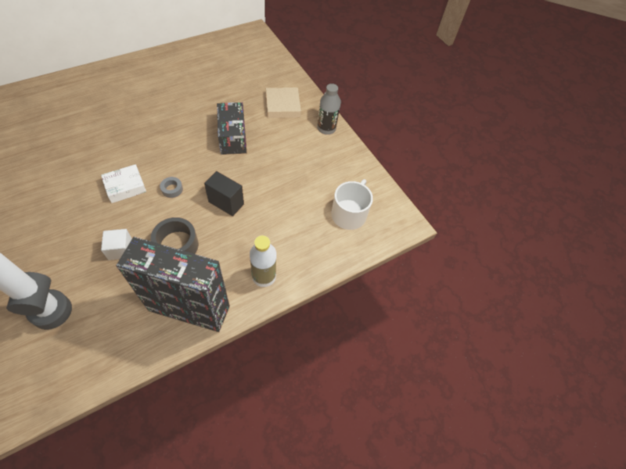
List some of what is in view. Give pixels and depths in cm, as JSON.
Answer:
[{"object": "bottle", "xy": [329, 110], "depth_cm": 113.3}, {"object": "box", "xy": [123, 184], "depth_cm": 103.3}]

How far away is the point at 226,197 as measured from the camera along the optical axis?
981 mm

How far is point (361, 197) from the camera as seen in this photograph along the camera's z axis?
1.06 meters

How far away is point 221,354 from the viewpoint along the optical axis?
4.862 ft

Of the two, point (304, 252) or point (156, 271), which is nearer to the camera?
point (156, 271)

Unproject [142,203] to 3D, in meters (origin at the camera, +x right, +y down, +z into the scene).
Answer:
(-0.421, -0.076, 1.042)

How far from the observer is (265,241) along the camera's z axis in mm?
835

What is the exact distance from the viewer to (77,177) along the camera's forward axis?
1.07 m

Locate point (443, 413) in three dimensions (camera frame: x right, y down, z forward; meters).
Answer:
(0.445, 0.611, 1.438)

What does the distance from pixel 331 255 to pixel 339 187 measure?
16.8 centimetres

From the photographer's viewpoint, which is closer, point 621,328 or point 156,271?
point 156,271

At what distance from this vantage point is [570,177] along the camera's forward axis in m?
2.05

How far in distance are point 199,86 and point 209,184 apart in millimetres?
449

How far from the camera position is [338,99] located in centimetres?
112.6

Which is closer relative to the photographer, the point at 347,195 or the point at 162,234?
the point at 162,234

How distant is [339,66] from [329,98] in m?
1.37

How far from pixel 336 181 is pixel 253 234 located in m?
0.27

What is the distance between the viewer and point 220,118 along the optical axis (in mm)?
1115
